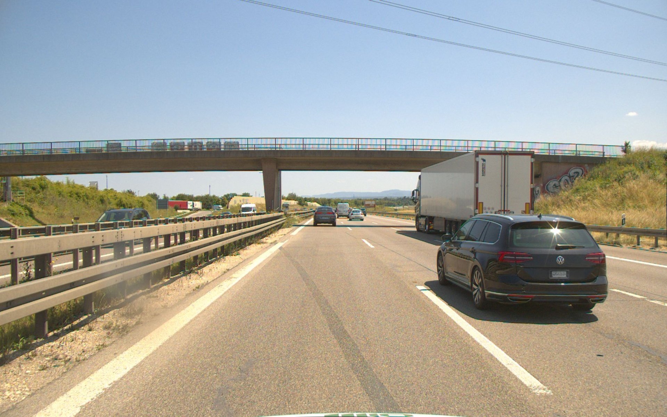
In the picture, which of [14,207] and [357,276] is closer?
[357,276]

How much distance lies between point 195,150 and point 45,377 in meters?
44.6

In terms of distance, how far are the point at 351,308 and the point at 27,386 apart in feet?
16.1

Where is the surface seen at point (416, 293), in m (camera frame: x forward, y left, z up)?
(10.56, -1.46, -1.58)

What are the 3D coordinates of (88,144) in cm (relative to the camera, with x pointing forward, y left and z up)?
(4814, 2147, 500)

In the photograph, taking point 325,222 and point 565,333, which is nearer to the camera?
point 565,333

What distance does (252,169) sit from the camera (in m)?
49.6

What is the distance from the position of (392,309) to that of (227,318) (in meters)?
2.61

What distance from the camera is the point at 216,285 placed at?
37.8 ft

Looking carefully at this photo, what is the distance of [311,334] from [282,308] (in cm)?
203

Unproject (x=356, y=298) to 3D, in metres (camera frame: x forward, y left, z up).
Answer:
(9.87, -0.32, -1.57)

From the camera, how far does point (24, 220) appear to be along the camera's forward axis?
56.0 meters

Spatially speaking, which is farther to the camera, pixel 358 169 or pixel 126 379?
pixel 358 169

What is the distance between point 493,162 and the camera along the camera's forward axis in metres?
23.3

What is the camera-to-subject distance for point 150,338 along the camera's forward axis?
676cm

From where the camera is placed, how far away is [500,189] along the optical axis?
23225 millimetres

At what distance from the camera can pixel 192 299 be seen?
31.8 feet

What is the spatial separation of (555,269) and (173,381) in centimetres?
436

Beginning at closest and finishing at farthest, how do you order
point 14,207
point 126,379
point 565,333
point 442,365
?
point 126,379 < point 442,365 < point 565,333 < point 14,207

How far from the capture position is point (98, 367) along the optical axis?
550 cm

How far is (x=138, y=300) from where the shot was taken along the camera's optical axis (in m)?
9.41

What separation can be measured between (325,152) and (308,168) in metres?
2.35

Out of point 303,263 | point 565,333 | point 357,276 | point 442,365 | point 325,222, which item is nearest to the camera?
point 442,365
